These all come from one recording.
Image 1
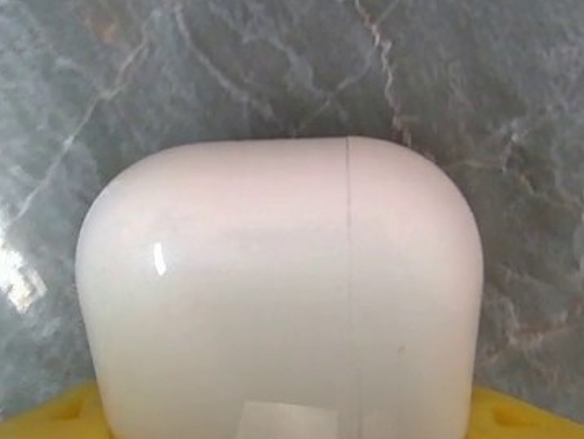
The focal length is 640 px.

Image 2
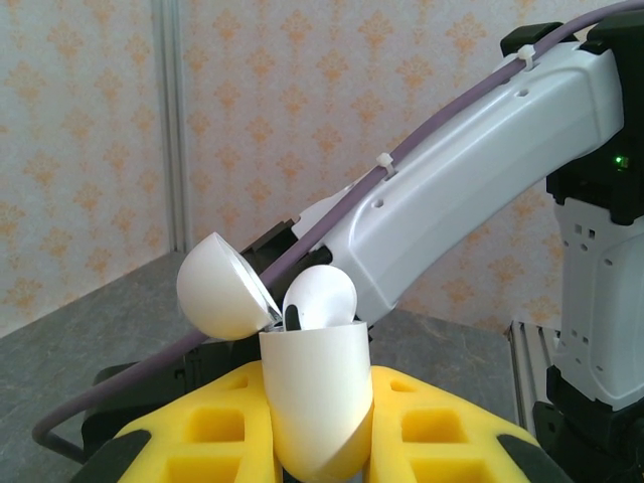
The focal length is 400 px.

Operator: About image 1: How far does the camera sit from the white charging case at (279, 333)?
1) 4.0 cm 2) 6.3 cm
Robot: 2) 6.3 cm
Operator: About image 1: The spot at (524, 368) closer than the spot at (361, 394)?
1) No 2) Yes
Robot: 1) No
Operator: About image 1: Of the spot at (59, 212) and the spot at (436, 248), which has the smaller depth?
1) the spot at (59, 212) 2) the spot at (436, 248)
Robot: 2) the spot at (436, 248)
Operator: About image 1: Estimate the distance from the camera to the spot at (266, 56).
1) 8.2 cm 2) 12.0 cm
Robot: 1) 8.2 cm
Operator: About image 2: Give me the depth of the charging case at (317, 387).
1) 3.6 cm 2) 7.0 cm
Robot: 2) 7.0 cm
